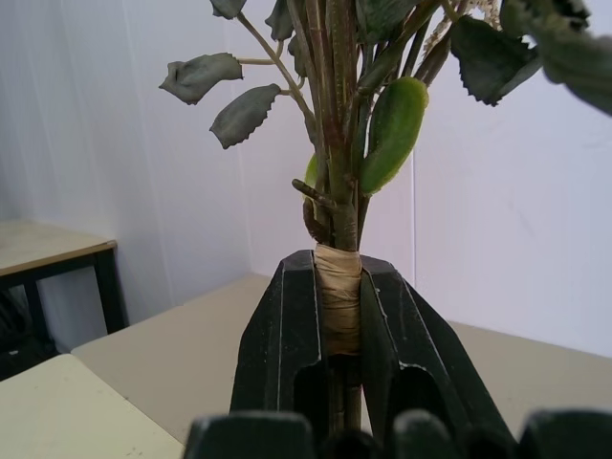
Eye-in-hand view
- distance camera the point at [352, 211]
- Looks like 0.08 m.
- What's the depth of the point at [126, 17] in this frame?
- Approximately 0.90 m.
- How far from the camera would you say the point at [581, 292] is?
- Looks like 0.45 m.
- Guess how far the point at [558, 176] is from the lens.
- Approximately 0.44 m.
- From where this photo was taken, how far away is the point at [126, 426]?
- Roughly 0.43 m.
